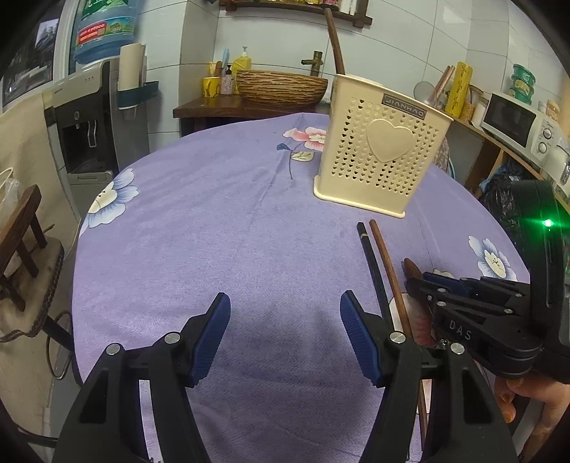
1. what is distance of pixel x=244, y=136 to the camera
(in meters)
0.398 meters
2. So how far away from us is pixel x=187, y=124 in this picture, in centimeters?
75.0 centimeters
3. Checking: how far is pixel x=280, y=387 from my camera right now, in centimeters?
11.4 centimeters
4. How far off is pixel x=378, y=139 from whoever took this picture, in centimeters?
20.3 centimeters
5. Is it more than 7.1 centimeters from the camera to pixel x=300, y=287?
yes
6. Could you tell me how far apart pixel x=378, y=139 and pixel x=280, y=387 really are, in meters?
0.242 meters
